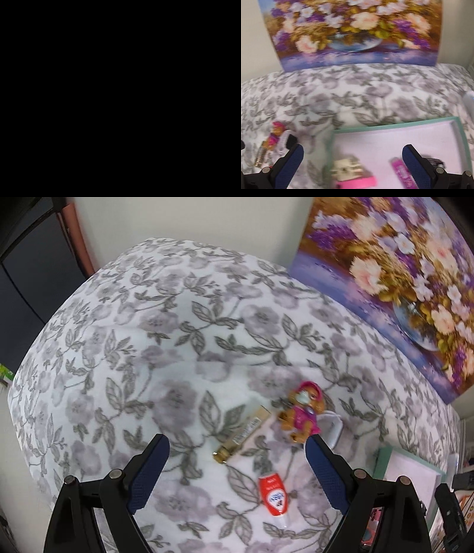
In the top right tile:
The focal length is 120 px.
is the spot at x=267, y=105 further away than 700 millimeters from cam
nope
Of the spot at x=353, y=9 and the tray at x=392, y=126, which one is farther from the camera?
the spot at x=353, y=9
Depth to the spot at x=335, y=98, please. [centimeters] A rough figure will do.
30 centimeters
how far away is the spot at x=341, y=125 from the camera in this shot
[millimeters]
259 millimeters
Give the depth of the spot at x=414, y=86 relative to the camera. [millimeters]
307 millimeters
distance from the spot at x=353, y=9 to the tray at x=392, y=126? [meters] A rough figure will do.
0.32 meters
